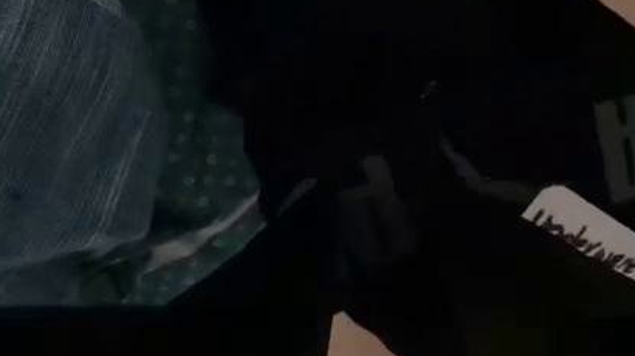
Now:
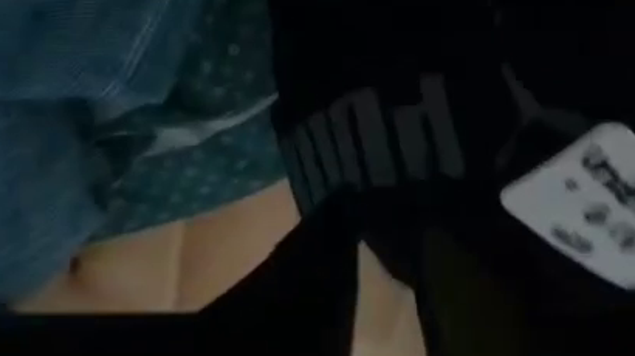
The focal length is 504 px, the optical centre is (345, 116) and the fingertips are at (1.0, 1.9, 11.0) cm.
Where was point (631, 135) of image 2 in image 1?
[572, 194]
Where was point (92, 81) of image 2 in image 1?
[76, 237]
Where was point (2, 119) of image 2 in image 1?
[1, 284]
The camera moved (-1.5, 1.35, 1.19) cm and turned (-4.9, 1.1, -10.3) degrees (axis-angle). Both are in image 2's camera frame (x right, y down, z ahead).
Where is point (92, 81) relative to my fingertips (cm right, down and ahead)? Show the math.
Same point in image 1: (76, 237)
Lens distortion: small
With the camera's turn undone = (76, 237) rotated by (4.9, -1.1, 10.3) degrees = (53, 143)
Disparity in y = 143 − 81 = 62 px
Pixels from centre = 143 − 116 = 27 px
Depth = (focal length × move down − pixels from centre × move ahead) ÷ disparity = (504 × 1.35 − 27 × 1.19) ÷ 62 = (680.4 − 32.13) ÷ 62 = 648.27 ÷ 62 = 10.5 cm
Right of the camera = (x − centre x) × depth ÷ focal length = (92 − 345) × 10.5 ÷ 504 = -5.3 cm
Down from the camera = (y − centre y) × depth ÷ focal length = (81 − 116) × 10.5 ÷ 504 = -0.7 cm
Offset = (right, down, depth) − fingertips = (-5.3, -0.7, 10.5) − (1.0, 1.9, 11.0) = (-6.3, -2.6, -0.5) cm
Would the fingertips close on that exact spot? no
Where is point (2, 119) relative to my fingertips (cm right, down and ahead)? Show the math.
Same point in image 1: (1, 284)
Lens distortion: small
With the camera's turn undone = (1, 284) rotated by (4.9, -1.1, 10.3) degrees = (-27, 176)
Disparity in y = 176 − 119 = 57 px
Pixels from centre = 176 − 116 = 60 px
Depth = (focal length × move down − pixels from centre × move ahead) ÷ disparity = (504 × 1.35 − 60 × 1.19) ÷ 57 = (680.4 − 71.4) ÷ 57 = 609 ÷ 57 = 10.7 cm
Right of the camera = (x − centre x) × depth ÷ focal length = (2 − 345) × 10.7 ÷ 504 = -7.3 cm
Down from the camera = (y − centre y) × depth ÷ focal length = (119 − 116) × 10.7 ÷ 504 = 0.1 cm
Offset = (right, down, depth) − fingertips = (-7.3, 0.1, 10.7) − (1.0, 1.9, 11.0) = (-8.3, -1.8, -0.3) cm
Would the fingertips close on that exact spot? no
